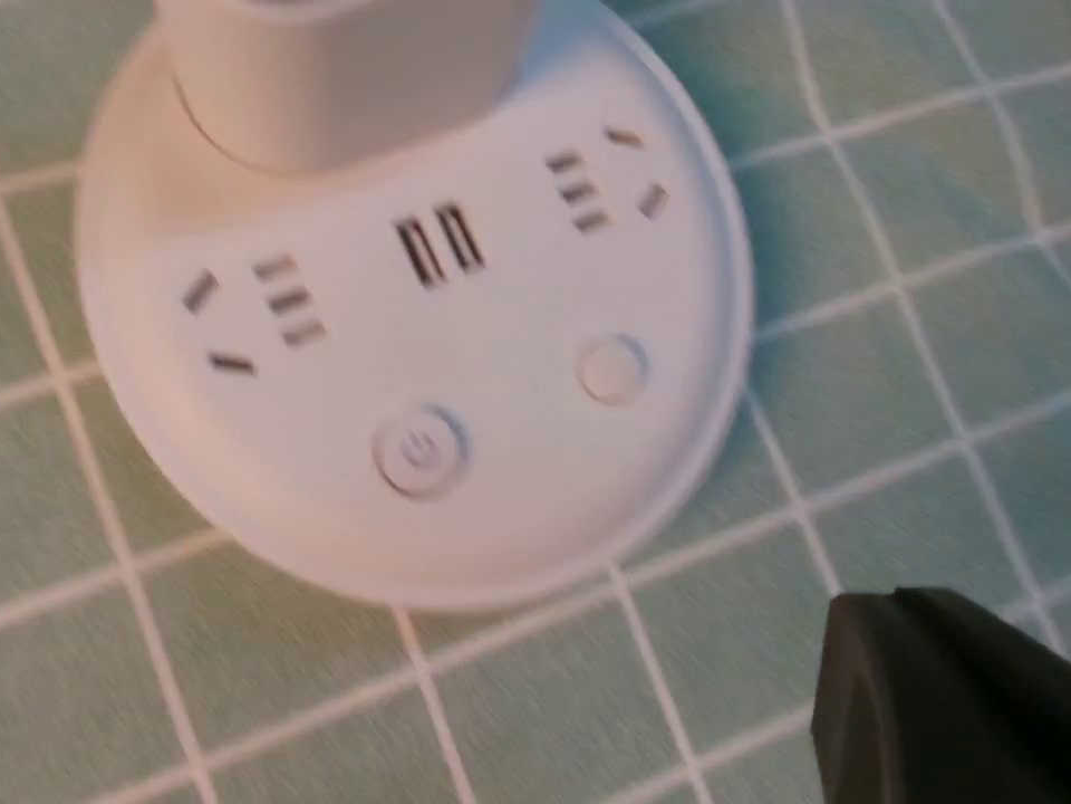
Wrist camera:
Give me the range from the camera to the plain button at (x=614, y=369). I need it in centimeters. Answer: Close to 18.7 cm.
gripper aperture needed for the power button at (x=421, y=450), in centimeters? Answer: 1.5 cm or so.
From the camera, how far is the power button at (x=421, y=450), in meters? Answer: The camera is 0.176 m from the power button at (x=421, y=450).
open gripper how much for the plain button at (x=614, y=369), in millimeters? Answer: 12 mm or so.
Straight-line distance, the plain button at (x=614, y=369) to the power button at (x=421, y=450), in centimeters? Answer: About 3.9 cm, straight-line.
